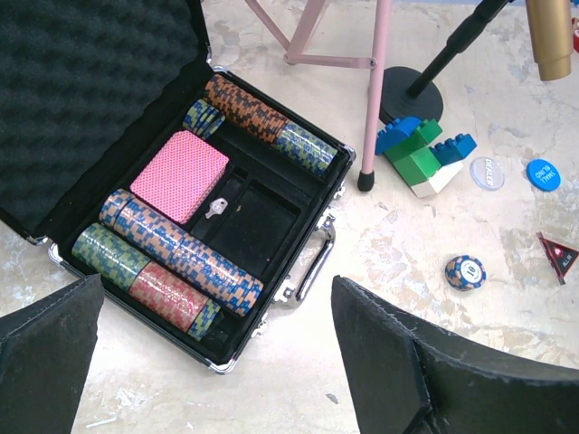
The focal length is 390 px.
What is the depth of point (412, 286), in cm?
45.9
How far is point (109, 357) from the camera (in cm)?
37.5
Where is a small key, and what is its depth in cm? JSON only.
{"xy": [219, 203], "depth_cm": 44.2}
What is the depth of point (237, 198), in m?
0.445
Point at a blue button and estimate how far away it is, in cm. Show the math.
Position in the image: (544, 176)
Edges: (530, 162), (556, 188)
Span in pixels = sqrt((556 - 530)^2 + (188 - 162)^2) = 37 px
Real span ≈ 5.1 cm
Depth = focal length * real span / span in pixels = 390 * 5.1 / 37 = 53.8 cm
